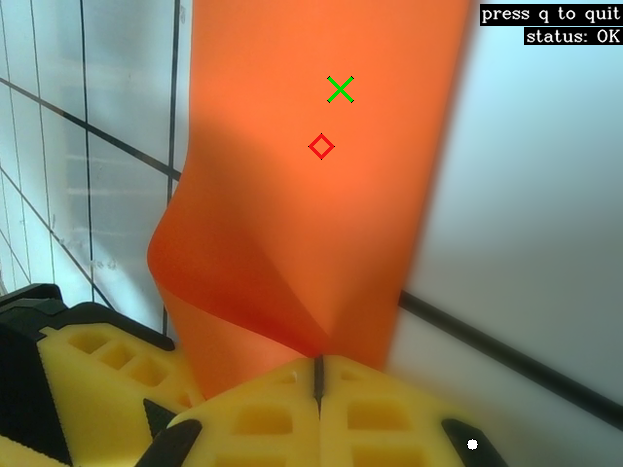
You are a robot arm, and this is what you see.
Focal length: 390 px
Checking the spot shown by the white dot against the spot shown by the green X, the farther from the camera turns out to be the spot shown by the green X.
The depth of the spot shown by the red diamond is 90 mm.
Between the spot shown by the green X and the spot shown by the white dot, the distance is 71 mm.
